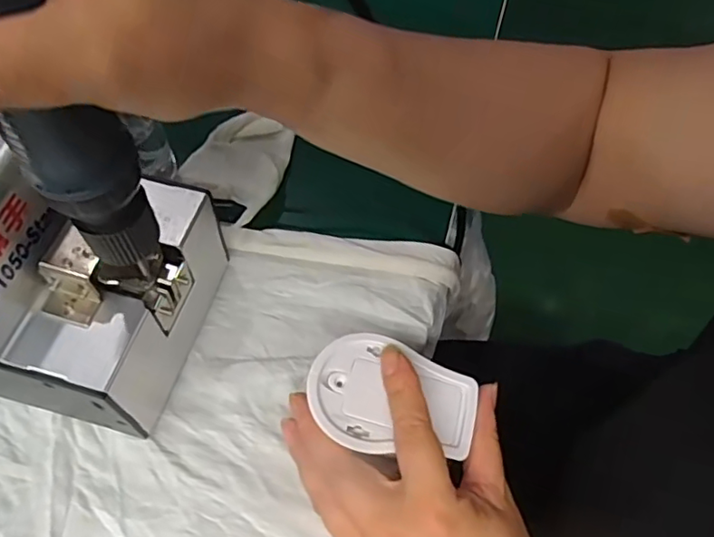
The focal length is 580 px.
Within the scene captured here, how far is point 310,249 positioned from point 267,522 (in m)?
0.170

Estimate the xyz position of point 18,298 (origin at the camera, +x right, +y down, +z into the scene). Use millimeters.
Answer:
(-171, 15, 294)

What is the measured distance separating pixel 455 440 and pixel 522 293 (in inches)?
34.80

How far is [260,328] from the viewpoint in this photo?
1.236ft

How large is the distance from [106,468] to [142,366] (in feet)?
0.194

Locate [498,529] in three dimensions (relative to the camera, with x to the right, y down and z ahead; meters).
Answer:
(0.066, 0.121, 0.271)

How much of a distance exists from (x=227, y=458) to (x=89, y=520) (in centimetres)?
7.8

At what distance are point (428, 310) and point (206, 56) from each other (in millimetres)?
241

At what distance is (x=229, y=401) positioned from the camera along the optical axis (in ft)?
1.140

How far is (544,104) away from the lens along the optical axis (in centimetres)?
29.0

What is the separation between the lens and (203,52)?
0.185 meters

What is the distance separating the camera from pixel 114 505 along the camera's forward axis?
1.047ft

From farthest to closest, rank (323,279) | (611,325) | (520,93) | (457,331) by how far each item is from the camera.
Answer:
(611,325) → (457,331) → (323,279) → (520,93)

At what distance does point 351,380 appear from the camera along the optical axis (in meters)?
0.309

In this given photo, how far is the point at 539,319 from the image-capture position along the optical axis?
1148 millimetres

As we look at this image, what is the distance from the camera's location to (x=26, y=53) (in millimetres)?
153

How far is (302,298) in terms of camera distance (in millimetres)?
387

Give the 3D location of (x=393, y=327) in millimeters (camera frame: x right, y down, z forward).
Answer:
(24, 38, 380)

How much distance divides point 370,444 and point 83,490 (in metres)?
0.164

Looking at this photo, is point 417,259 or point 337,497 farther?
point 417,259

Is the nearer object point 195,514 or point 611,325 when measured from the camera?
point 195,514

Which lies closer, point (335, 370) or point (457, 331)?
point (335, 370)

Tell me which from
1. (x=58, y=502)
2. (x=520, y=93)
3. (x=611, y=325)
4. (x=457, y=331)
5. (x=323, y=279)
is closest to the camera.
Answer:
(x=520, y=93)
